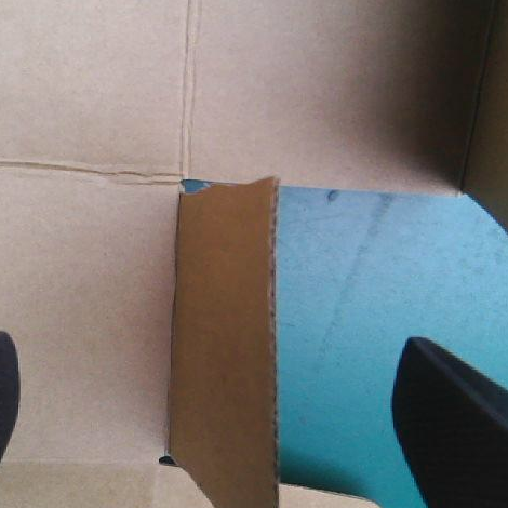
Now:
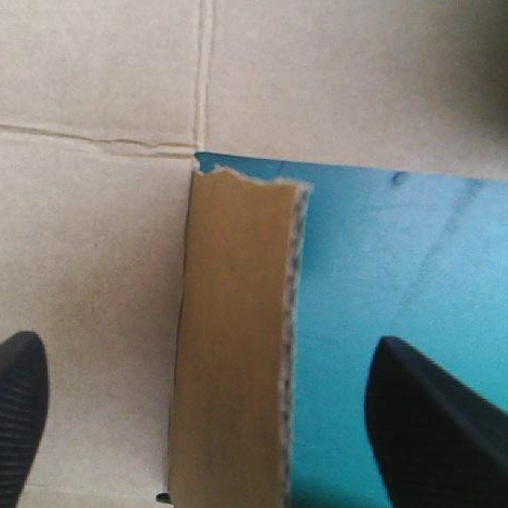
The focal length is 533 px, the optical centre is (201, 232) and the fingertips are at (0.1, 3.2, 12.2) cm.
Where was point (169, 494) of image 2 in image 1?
[171, 457]
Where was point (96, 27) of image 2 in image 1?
[106, 89]
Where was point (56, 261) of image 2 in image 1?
[73, 268]
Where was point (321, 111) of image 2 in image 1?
[274, 147]
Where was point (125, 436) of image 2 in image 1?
[132, 410]
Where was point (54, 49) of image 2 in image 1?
[74, 105]
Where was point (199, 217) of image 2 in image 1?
[187, 226]
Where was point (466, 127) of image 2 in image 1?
[376, 156]
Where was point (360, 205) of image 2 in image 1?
[305, 217]
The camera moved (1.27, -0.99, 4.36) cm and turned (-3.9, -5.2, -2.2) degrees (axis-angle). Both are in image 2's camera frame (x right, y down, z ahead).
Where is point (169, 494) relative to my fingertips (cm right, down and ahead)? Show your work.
In image 1: (171, 457)
Lens distortion: small
Without the rotation = (171, 457) rotated by (3.9, 5.2, 2.2) degrees = (212, 415)
Disparity in y = 415 - 494 = -79 px
Pixels from centre = 415 - 232 = 183 px
Depth = (focal length × move down - pixels from centre × move ahead) / disparity = (533 × (-0.99) - 183 × 4.36) / (-79) = (-527.67 - 797.88) / (-79) = -1325.55 / (-79) = 16.8 cm
Right of the camera = (x - centre x) × depth / focal length = (169 - 201) × 16.8 / 533 = -1.0 cm
Down from the camera = (y - centre y) × depth / focal length = (494 - 232) × 16.8 / 533 = 8.3 cm
Offset = (right, down, depth) - fingertips = (-1.0, 8.3, 16.8) - (0.1, 3.2, 12.2) = (-1.1, 5.1, 4.6) cm
Between the fingers? no
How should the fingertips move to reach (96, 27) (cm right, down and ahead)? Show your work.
In image 1: (106, 89)
Lens distortion: small
Without the rotation = (106, 89) rotated by (3.9, 5.2, 2.2) degrees = (160, 49)
Disparity in x = 160 - 96 = 64 px
Pixels from centre = 160 - 201 = -41 px
Depth = (focal length × move right - pixels from centre × move ahead) / disparity = (533 × 1.27 - (-41) × 4.36) / 64 = (676.91 - (-178.76)) / 64 = 855.67 / 64 = 13.4 cm
Right of the camera = (x - centre x) × depth / focal length = (96 - 201) × 13.4 / 533 = -2.6 cm
Down from the camera = (y - centre y) × depth / focal length = (27 - 232) × 13.4 / 533 = -5.2 cm
Offset = (right, down, depth) - fingertips = (-2.6, -5.2, 13.4) - (0.1, 3.2, 12.2) = (-2.7, -8.4, 1.2) cm
Between the fingers? no
